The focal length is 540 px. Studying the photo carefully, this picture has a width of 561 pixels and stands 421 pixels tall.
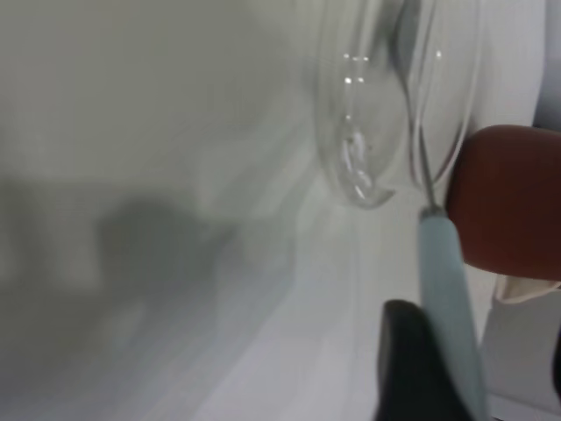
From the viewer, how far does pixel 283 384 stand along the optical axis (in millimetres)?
167

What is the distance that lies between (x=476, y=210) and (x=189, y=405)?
0.791 ft

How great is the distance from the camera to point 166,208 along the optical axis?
0.099 meters

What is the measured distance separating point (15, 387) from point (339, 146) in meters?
0.111

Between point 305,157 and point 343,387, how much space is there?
11.8cm

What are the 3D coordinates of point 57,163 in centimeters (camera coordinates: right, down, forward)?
(-3.2, -0.8, 7.6)

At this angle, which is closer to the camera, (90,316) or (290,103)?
(90,316)

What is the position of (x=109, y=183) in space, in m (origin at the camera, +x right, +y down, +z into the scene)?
(-0.028, -0.005, 0.086)

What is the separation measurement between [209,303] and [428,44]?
15.5cm

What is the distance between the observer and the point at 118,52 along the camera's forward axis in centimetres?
8.1

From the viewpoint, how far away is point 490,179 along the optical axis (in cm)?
31.2

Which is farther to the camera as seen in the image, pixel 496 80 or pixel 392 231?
pixel 496 80

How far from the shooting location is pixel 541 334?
46.21 inches

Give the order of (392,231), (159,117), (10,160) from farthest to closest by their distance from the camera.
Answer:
(392,231) > (159,117) > (10,160)

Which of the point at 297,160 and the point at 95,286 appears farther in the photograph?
the point at 297,160

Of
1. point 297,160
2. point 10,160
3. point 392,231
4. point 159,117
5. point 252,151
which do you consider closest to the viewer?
point 10,160

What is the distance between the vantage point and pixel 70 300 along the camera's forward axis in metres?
0.084

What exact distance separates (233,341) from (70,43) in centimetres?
8.2

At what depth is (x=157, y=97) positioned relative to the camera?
0.297 ft

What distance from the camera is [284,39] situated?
122 mm

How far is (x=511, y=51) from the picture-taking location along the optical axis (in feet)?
1.474

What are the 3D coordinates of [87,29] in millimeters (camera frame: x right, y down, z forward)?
(-28, -26, 76)

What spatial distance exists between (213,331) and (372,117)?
9.6cm
